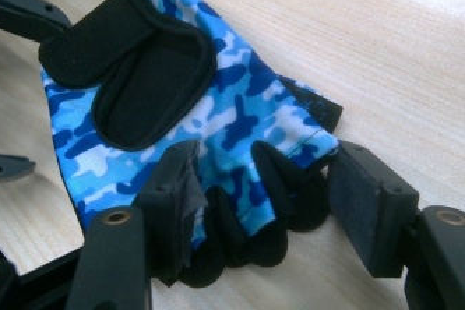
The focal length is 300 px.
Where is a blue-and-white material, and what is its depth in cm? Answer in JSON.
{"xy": [247, 111], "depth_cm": 10.4}
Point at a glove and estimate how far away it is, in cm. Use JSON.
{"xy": [158, 81], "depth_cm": 11.4}
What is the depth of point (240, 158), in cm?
10.2
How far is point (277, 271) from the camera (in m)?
0.106
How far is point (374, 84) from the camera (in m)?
0.122
